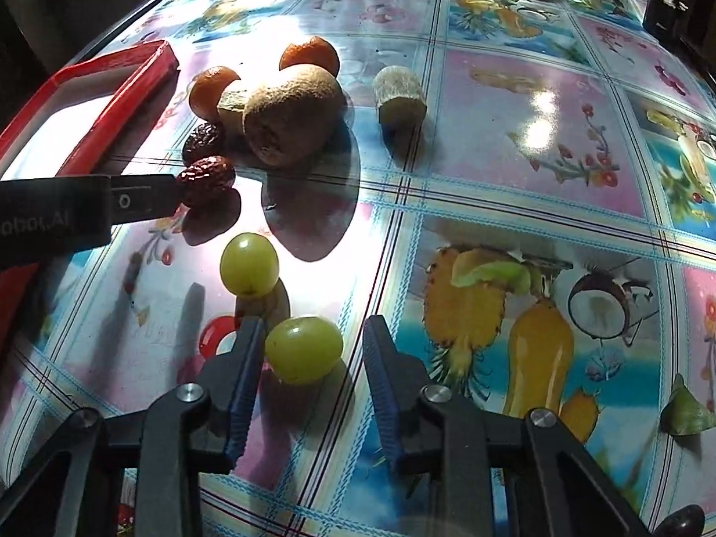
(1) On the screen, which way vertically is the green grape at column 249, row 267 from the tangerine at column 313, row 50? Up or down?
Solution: down
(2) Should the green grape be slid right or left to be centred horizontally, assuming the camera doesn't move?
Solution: right
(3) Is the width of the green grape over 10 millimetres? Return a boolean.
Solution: true
